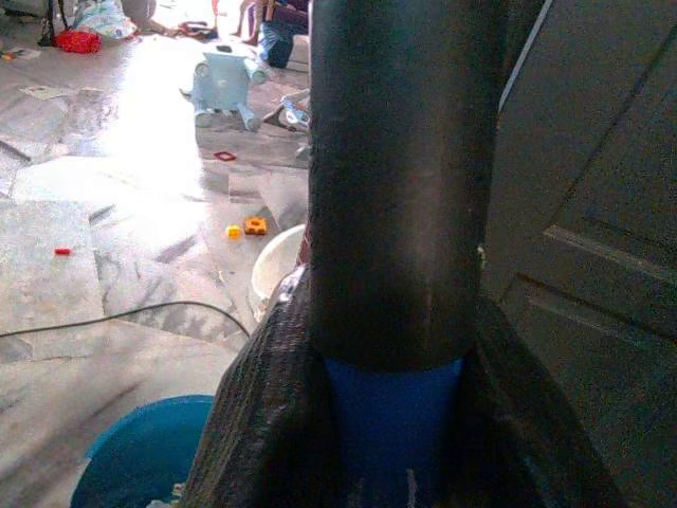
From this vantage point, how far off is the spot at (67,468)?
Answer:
Roughly 749 mm.
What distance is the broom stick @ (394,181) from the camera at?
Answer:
It's 57 mm away.
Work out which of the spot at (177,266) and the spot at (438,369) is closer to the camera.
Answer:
The spot at (438,369) is nearer.
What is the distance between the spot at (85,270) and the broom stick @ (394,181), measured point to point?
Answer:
Best guess: 1233 mm.
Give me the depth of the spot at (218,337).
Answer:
Approximately 1036 mm.
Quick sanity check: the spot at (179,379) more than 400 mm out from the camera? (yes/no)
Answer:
Yes
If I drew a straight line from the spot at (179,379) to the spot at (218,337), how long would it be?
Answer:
I get 142 mm.
